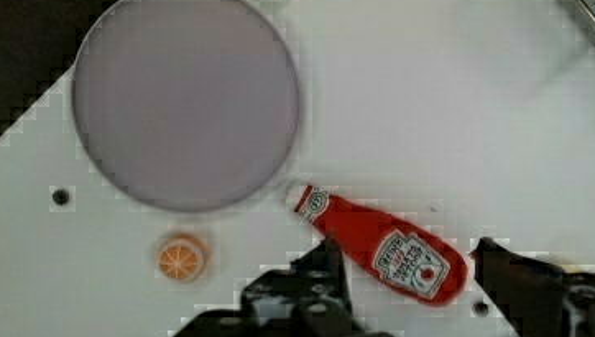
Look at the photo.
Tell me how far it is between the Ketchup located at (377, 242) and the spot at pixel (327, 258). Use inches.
15.2 in
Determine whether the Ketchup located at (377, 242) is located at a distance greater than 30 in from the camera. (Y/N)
N
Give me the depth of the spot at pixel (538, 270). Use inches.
5.5 in
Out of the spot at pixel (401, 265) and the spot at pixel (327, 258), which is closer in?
the spot at pixel (327, 258)
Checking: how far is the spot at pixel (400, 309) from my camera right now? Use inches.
22.2 in
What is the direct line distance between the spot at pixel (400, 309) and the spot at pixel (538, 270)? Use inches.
17.6 in
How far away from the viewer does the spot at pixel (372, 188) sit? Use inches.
22.0 in
